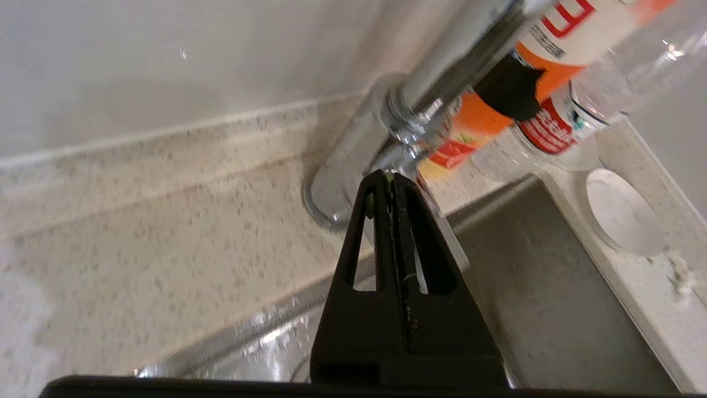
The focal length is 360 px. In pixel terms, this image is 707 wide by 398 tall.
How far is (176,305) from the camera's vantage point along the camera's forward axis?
8.58 inches

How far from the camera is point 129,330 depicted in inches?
7.99

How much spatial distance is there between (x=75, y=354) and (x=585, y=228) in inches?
17.42

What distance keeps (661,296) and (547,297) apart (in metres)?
0.109

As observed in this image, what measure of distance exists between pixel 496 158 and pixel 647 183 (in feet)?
0.809

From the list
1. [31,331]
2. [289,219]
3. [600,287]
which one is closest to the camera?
[31,331]

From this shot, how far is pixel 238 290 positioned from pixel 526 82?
22.2 cm

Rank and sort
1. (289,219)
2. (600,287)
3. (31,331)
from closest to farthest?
(31,331)
(289,219)
(600,287)

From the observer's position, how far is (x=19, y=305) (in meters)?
0.186

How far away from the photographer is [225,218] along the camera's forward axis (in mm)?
244

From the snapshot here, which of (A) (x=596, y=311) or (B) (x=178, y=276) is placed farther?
(A) (x=596, y=311)

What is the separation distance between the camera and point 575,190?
39.6cm

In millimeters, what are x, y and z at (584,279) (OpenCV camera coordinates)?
(254, 90, 395)

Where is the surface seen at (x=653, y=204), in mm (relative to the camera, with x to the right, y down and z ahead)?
(356, 7, 425)

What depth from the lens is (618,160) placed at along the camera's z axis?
17.12 inches

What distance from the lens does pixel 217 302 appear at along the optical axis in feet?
0.748

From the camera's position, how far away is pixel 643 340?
365mm

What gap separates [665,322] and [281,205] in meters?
0.402

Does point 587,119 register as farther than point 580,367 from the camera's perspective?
No

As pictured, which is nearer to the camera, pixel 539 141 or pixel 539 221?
pixel 539 141

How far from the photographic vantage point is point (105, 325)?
0.199 meters

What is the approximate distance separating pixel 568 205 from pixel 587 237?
0.039 metres

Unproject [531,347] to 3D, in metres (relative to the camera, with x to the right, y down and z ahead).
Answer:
(0.236, 0.201, 0.479)
